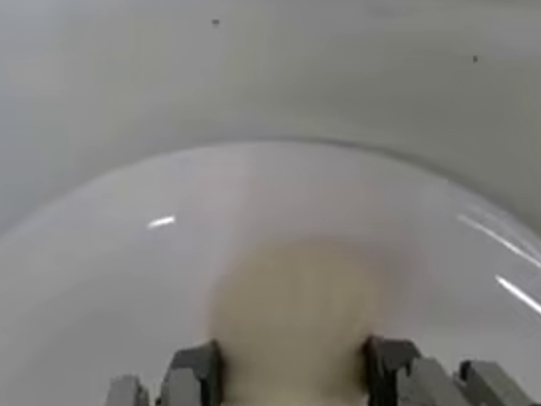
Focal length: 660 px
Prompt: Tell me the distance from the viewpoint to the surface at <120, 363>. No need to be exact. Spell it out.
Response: two hundred fifty-four millimetres

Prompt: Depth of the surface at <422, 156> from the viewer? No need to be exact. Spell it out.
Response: two hundred seventy-nine millimetres

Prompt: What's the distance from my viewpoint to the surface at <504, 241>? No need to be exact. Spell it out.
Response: two hundred sixty millimetres

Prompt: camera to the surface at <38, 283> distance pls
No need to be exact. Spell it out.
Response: two hundred forty-five millimetres

